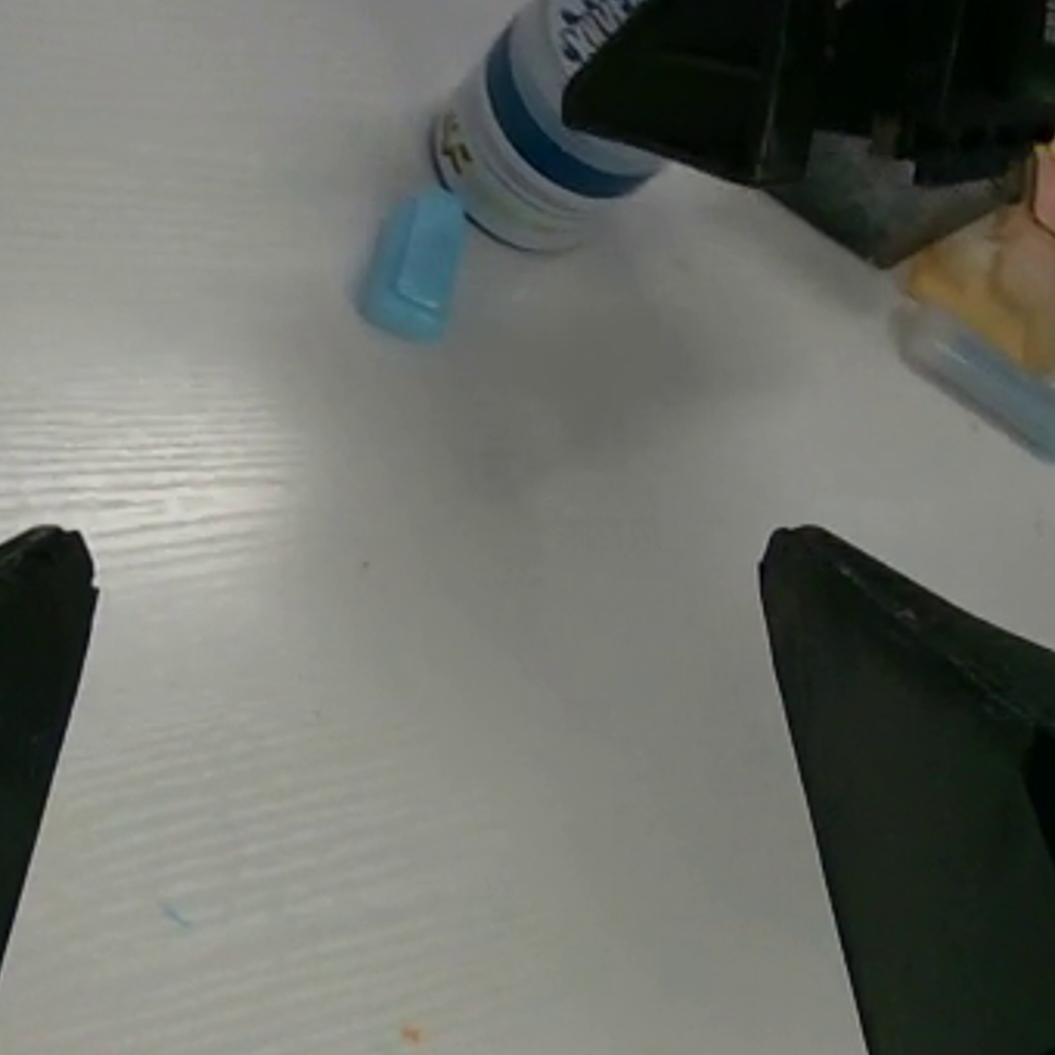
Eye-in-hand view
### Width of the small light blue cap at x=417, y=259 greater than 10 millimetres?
Yep.

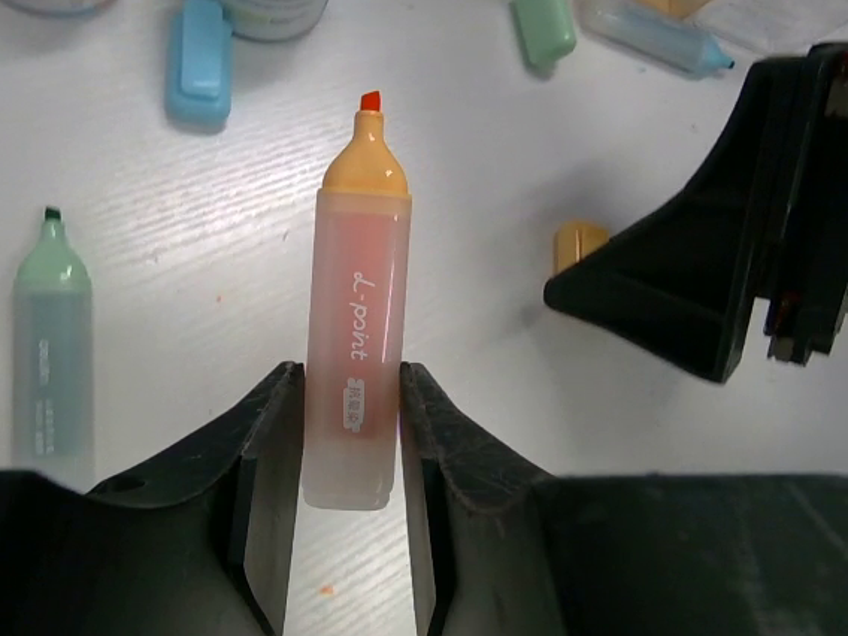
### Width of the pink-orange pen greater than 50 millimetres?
Nope.

